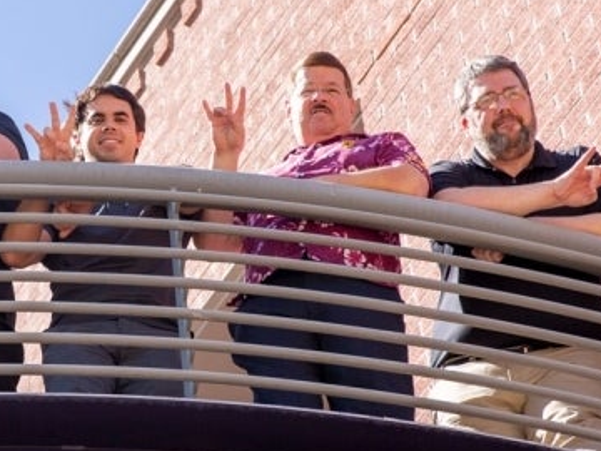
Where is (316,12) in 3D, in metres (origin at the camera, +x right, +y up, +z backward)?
(0.08, 1.07, -12.97)

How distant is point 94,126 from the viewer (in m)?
8.28

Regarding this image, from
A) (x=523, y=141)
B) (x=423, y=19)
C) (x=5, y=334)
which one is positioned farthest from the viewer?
(x=423, y=19)

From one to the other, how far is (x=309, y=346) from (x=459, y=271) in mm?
1129

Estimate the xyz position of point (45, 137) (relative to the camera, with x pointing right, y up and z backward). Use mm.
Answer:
(-815, 282, -8192)

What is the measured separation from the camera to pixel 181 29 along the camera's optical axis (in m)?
14.4

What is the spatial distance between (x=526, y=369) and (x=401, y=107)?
3.72m

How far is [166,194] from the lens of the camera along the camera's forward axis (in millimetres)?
7949

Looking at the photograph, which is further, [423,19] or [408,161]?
[423,19]

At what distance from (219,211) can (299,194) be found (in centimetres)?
30

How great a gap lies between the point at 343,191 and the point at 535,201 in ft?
2.40

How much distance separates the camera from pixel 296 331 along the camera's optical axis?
801 centimetres

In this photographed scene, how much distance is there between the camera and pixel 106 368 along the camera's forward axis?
24.3ft

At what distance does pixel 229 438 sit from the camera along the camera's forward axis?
7333 millimetres

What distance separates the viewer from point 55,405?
7.23m

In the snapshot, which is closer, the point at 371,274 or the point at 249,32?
the point at 371,274

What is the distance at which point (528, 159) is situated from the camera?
8.69m

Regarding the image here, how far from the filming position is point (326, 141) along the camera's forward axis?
28.4 feet

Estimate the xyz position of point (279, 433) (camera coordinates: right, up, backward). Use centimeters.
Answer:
(-6, -60, -735)

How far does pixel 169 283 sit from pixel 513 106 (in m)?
1.63

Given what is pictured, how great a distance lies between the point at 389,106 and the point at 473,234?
3.84 meters

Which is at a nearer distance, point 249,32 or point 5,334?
point 5,334

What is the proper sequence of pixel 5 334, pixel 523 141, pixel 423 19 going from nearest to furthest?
pixel 5 334
pixel 523 141
pixel 423 19
